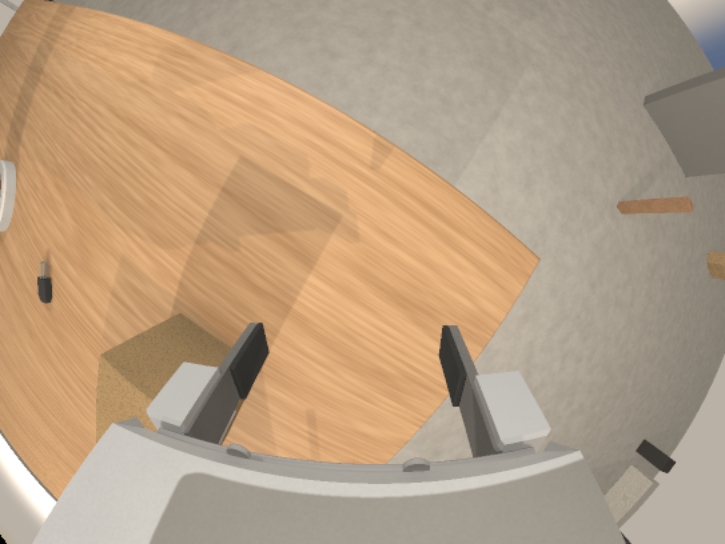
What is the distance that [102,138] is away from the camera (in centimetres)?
15.2

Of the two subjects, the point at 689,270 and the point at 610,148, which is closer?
the point at 610,148

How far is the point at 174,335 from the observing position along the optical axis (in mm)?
148

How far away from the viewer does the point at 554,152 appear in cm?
90.8

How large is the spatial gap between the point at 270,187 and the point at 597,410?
73.40 inches

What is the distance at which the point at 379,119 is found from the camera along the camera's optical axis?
0.874 m

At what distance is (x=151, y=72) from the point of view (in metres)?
0.148

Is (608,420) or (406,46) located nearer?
(406,46)

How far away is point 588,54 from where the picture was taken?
32.95 inches

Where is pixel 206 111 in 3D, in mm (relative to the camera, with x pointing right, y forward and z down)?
(-110, 157, -110)

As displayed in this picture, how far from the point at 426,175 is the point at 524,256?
8.9 cm

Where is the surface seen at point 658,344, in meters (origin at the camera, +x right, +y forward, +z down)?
(1.881, 1.083, 0.492)

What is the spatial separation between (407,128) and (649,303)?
1623mm

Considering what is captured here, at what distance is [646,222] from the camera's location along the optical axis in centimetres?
96.8

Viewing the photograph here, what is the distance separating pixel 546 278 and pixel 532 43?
1.066m

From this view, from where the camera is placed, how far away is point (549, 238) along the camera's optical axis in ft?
3.127

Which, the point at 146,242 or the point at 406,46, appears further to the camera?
the point at 406,46
